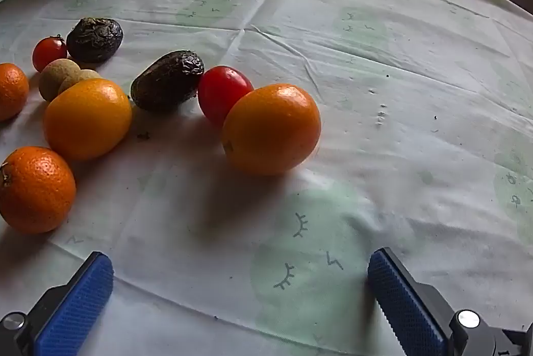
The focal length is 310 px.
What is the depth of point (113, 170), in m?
0.139
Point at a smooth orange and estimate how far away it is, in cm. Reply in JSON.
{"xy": [34, 185], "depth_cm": 10.2}
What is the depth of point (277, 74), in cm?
17.7
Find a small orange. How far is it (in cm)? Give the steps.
Location: (272, 128)
Edge pixels: (222, 143), (320, 117)
Size in pixels = √((320 − 222)² + (143 − 117)²) = 101 px
Physical size ≈ 4.0 cm
Distance from the camera = focal length × physical size ÷ size in pixels = 310 × 4.0 ÷ 101 = 12.3 cm
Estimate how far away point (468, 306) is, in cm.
9.5
